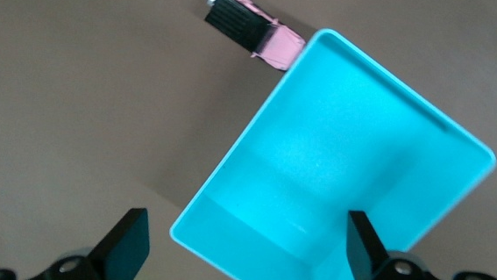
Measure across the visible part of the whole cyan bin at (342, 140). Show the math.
Real size ≈ 24.8 cm
Edge pixels: (245, 128), (407, 249)
Size in pixels = √((407 − 245)² + (249 − 128)²) = 202 px
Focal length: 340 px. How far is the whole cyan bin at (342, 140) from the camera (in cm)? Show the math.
Distance = focal length × real size / size in pixels = 340 × 24.8 / 202 = 41.7 cm
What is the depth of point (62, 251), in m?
0.549
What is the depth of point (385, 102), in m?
0.442
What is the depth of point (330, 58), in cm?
43.6
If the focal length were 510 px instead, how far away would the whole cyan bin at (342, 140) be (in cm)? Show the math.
Distance = focal length × real size / size in pixels = 510 × 24.8 / 202 = 62.6 cm
